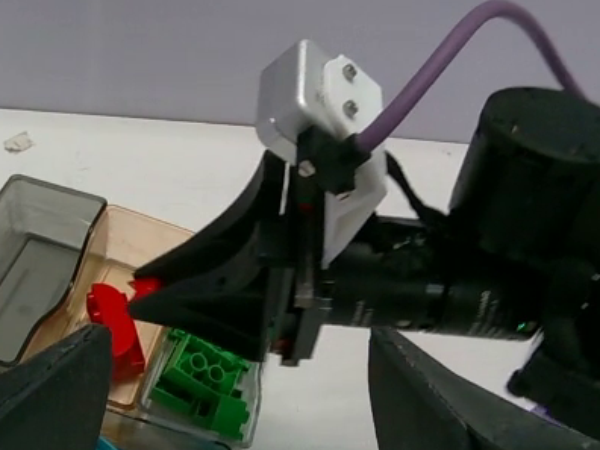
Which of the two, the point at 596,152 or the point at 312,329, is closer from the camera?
the point at 596,152

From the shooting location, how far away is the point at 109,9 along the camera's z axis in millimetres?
551

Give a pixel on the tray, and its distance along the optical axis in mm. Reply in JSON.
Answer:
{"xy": [12, 259], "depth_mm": 482}

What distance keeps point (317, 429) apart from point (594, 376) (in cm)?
26.2

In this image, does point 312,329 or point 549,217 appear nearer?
point 549,217

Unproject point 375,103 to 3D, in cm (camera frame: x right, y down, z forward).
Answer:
(2.9, -4.6, 23.7)

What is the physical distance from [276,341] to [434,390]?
202mm

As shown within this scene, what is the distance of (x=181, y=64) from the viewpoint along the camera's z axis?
2.012 ft

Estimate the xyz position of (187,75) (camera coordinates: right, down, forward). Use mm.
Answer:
(-118, -155, 625)

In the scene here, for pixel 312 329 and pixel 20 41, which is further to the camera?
pixel 20 41

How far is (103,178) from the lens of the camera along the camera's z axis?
575 millimetres

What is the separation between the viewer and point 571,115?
245 millimetres

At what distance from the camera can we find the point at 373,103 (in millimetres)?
236

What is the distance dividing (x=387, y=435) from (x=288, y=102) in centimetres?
12.5

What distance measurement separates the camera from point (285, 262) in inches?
9.75

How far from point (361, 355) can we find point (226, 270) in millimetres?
280

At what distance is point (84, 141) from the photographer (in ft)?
1.97

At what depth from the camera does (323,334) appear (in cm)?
53.1
